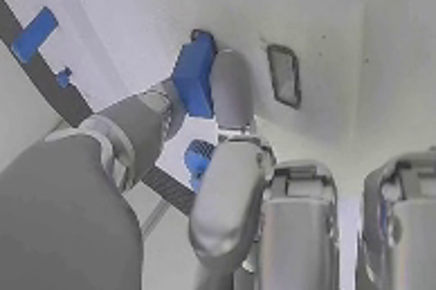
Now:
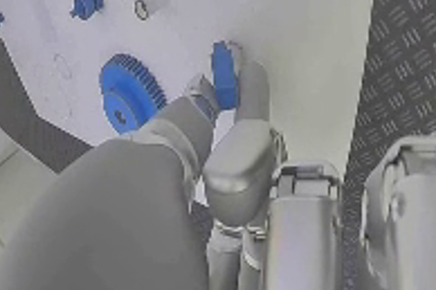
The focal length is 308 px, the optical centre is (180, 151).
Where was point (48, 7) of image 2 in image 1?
[126, 87]
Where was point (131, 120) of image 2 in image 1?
hidden
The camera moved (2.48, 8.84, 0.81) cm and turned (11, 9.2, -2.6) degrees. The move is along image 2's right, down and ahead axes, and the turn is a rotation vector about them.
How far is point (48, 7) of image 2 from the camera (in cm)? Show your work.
In image 1: (126, 87)
Lens distortion: too large to triangulate
Depth by eye ~ 20.9 cm
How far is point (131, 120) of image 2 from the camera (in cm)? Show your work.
In image 1: hidden, so can't triangulate
Depth by eye ~ 19.5 cm
